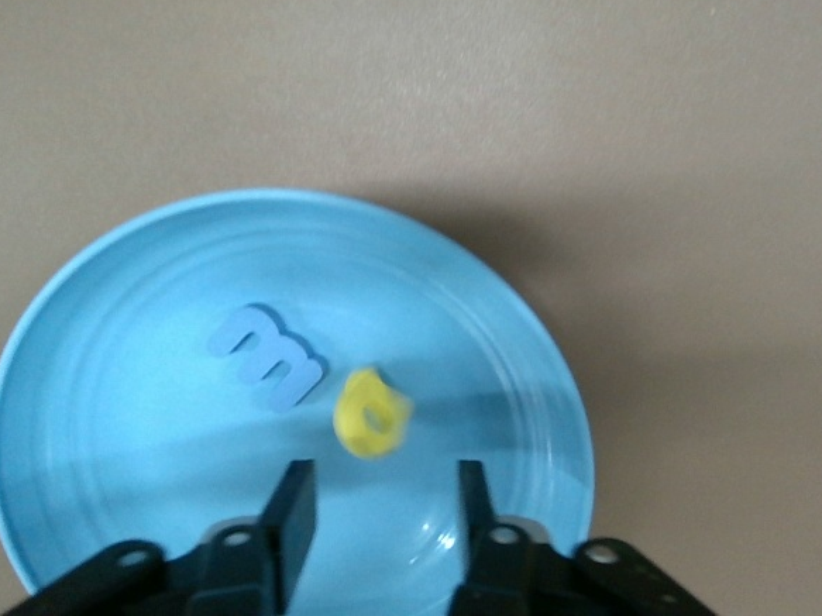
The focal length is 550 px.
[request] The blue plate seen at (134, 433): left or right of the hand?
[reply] left
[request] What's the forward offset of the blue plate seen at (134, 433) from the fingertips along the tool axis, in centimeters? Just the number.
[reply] 2.5
